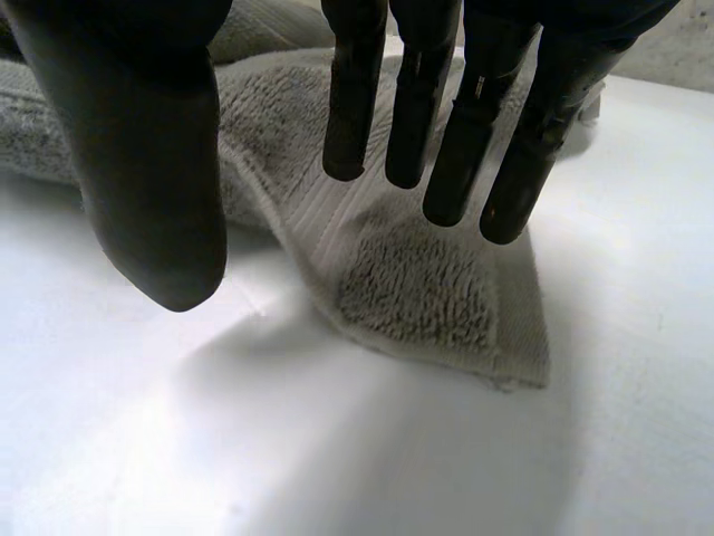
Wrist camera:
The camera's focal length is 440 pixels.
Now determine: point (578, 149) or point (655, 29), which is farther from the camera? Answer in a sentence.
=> Point (655, 29) is the farther one.
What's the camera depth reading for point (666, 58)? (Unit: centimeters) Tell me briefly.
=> Depth: 53.2 centimetres.
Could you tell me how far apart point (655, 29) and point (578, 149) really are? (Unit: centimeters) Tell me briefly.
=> About 28.3 centimetres, straight-line.
